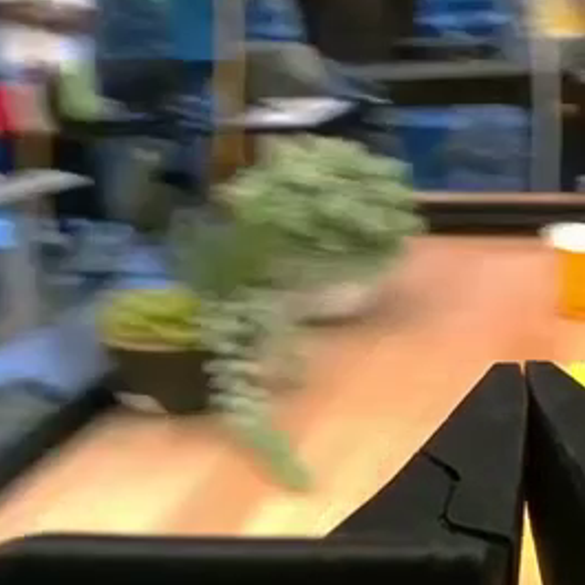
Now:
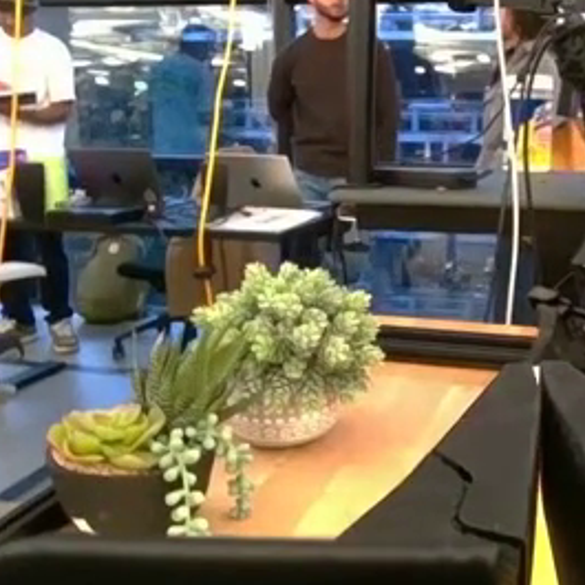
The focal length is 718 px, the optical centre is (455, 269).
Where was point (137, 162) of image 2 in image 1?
[166, 66]
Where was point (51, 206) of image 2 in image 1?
[86, 115]
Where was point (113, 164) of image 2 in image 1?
[141, 69]
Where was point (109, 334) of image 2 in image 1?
[160, 240]
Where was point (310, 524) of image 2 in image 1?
[361, 388]
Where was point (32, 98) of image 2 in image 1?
[46, 6]
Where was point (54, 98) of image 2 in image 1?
[71, 5]
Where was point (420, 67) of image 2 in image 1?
out of view
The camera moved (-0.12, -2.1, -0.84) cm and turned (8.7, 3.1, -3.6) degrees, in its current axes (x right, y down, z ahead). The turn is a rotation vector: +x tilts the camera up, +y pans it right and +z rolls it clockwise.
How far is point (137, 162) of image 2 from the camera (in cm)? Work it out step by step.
Match in image 1: (166, 66)
Lens distortion: small
With the camera's turn undone = (166, 66) rotated by (-8.7, -3.1, 3.6) degrees = (140, 158)
Disparity in y = 158 - 162 = -4 px, too small to triangulate
Depth ≈ 237.7 cm
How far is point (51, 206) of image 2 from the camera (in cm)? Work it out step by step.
Match in image 1: (86, 115)
Lens distortion: small
With the camera's turn undone = (86, 115) rotated by (-8.7, -3.1, 3.6) degrees = (52, 199)
Disparity in y = 199 - 206 = -7 px, too small to triangulate
Depth ≈ 235.0 cm
